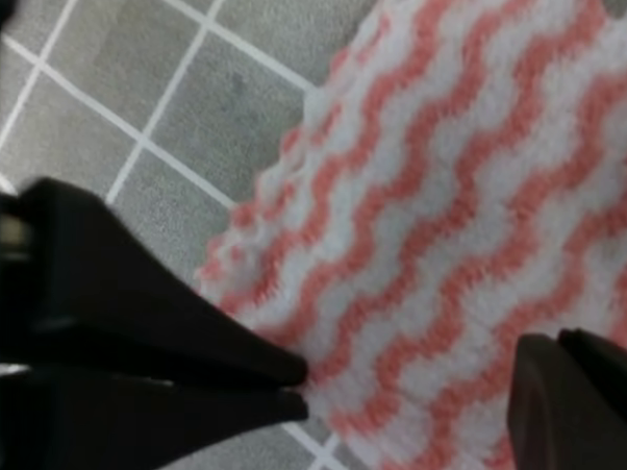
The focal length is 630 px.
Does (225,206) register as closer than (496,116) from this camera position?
No

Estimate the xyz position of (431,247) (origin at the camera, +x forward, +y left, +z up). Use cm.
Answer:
(14.9, -2.8, -0.3)

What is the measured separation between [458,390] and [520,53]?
78 mm

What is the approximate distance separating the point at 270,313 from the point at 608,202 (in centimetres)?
8.2

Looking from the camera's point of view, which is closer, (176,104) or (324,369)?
(324,369)

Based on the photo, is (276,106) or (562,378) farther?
(276,106)

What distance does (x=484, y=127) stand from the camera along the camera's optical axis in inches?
5.80

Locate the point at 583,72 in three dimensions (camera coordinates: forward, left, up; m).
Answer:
(0.144, -0.060, 0.036)

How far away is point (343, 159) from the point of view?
160 millimetres

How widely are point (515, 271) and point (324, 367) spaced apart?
0.164 ft

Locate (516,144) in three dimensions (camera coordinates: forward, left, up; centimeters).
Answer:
(14.5, -4.6, 2.0)

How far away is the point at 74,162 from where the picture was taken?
0.200m

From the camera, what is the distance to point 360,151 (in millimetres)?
158

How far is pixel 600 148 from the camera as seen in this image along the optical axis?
14.1 cm

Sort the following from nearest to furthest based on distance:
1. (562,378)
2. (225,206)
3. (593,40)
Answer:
(562,378), (593,40), (225,206)

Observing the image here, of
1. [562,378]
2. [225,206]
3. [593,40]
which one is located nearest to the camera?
[562,378]

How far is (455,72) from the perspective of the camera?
0.151 metres

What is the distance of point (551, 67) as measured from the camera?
14.4 centimetres

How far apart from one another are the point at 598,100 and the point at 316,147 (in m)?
0.068

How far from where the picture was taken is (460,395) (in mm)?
145

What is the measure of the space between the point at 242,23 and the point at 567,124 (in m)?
0.092

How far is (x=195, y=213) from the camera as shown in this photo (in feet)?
0.607

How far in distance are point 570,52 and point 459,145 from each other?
3.1cm
